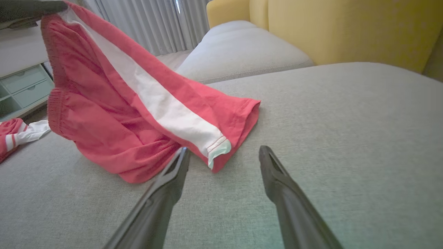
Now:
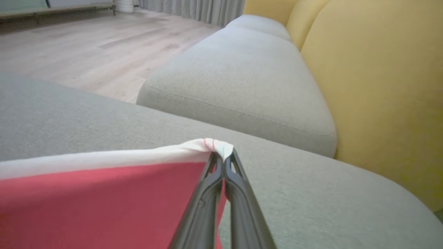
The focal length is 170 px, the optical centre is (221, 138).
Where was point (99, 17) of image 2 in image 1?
hidden
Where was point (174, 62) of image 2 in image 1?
[179, 69]
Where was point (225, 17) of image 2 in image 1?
[196, 39]
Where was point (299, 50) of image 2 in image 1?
[268, 30]
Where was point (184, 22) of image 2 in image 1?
[166, 58]
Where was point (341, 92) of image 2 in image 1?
[304, 35]
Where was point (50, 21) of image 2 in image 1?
hidden
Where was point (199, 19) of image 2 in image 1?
[176, 51]
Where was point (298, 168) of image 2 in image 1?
[282, 72]
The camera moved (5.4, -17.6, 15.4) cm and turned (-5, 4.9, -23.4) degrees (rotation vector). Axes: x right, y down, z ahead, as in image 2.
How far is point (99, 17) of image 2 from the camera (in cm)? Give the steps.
In image 1: hidden, so can't triangulate
Depth ≈ 214.9 cm
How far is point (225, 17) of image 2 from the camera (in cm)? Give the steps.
In image 1: (196, 39)
Lens distortion: small
Without the rotation = (196, 39) rotated by (5, -4.9, 23.4) degrees = (227, 13)
Disparity in y = 13 − 17 = -4 px, too small to triangulate
Depth ≈ 300.2 cm
